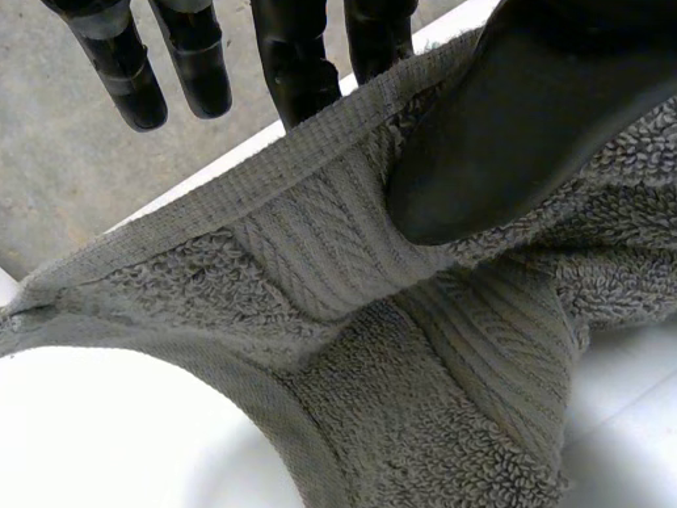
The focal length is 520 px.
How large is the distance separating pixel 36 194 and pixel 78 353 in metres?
0.28

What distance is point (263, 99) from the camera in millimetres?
615

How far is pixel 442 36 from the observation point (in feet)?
1.90

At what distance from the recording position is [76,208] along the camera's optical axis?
611mm

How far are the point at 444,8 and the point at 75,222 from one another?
512 mm

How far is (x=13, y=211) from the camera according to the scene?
59.6cm

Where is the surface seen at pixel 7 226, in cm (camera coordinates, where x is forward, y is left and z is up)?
(59.9, 37.6, 3.1)

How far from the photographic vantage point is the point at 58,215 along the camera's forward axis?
61.0 centimetres

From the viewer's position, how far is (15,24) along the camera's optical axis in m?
0.53

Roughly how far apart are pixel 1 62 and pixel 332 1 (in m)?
0.35

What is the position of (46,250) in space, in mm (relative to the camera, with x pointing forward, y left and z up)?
(622, 344, 5)

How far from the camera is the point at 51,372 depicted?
398 millimetres

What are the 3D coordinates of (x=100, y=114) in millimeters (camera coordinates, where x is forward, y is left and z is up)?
(578, 261, 153)

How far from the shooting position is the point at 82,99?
56.7 cm

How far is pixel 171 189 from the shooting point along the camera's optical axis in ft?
2.07

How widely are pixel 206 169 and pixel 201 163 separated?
1.6cm
